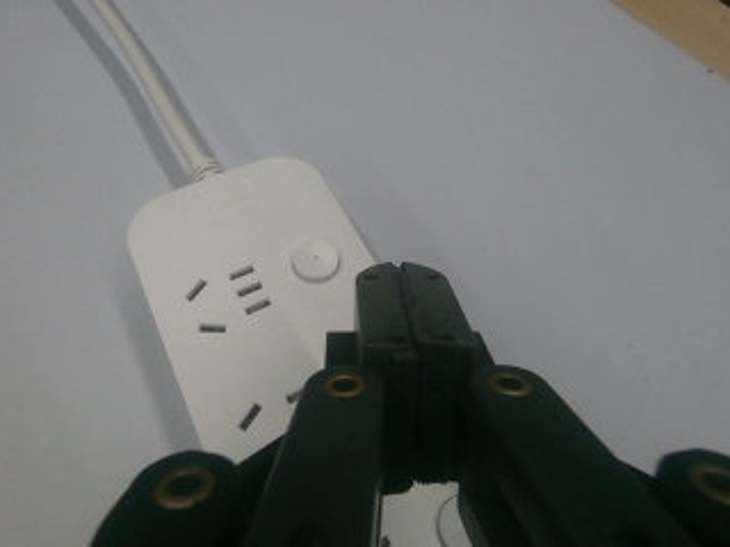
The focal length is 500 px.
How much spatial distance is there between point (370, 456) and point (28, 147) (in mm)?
224

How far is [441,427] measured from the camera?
74 mm

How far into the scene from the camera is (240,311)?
145 millimetres

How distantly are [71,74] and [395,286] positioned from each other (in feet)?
0.736

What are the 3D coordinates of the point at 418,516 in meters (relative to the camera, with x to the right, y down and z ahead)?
(0.013, 0.059, 0.122)

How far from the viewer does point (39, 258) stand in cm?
18.2

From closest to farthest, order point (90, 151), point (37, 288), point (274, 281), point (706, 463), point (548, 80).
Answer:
point (706, 463) → point (274, 281) → point (37, 288) → point (90, 151) → point (548, 80)

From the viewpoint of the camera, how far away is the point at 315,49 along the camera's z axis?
253 mm

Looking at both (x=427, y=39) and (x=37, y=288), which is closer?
(x=37, y=288)

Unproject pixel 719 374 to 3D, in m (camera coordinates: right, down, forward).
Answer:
(0.128, 0.037, 0.184)

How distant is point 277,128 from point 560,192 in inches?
5.06

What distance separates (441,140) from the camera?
229 mm

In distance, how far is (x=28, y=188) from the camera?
19.7 centimetres

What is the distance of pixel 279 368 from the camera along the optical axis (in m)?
0.138

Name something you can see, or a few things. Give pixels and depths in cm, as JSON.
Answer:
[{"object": "button", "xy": [315, 260], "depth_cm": 15.4}]

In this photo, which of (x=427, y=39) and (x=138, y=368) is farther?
(x=427, y=39)

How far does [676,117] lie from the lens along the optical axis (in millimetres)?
248

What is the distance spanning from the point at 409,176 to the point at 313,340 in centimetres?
10.2
